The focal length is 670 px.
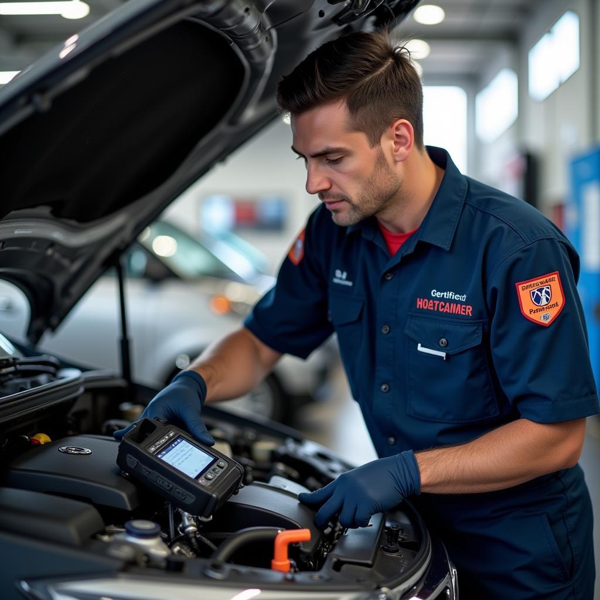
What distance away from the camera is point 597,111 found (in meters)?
6.05

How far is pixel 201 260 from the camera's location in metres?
4.10

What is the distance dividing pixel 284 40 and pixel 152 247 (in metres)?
2.73

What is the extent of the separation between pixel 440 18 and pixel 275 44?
24.5ft

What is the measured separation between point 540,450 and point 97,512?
0.75 meters

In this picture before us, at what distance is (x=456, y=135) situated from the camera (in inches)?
443

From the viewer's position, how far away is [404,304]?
4.54ft

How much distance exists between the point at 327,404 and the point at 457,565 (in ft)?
12.7

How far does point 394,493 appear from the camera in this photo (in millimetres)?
1139

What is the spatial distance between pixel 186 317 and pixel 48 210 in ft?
8.01

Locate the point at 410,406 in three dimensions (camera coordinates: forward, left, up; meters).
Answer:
(1.36, -0.22, -0.22)

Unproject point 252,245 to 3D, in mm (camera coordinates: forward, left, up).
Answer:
(11125, 784, 911)

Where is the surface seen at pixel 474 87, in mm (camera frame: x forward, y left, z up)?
(10961, -2855, 3489)

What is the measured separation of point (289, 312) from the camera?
65.8 inches

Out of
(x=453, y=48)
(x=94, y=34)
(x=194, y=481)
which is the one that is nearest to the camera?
(x=94, y=34)

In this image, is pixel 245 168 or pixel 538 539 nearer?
pixel 538 539

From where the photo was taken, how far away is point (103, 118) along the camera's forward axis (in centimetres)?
126

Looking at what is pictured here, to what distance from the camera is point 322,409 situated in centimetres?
499

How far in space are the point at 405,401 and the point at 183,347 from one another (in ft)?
8.53

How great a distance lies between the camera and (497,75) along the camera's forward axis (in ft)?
31.7

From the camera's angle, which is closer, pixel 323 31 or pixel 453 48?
pixel 323 31

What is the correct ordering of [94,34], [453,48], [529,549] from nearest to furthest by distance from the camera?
[94,34], [529,549], [453,48]

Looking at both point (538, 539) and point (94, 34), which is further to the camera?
point (538, 539)
